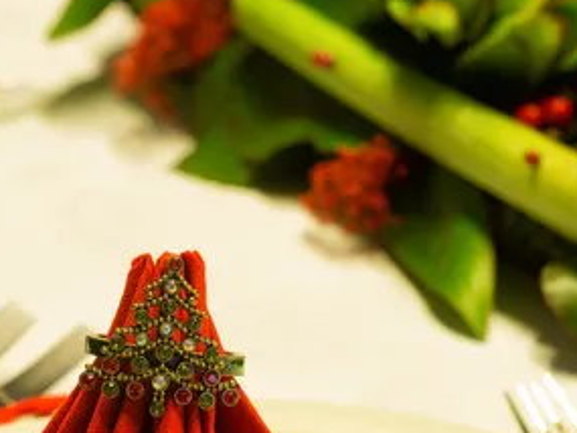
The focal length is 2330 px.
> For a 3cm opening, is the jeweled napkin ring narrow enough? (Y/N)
N
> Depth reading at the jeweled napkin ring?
63.9cm
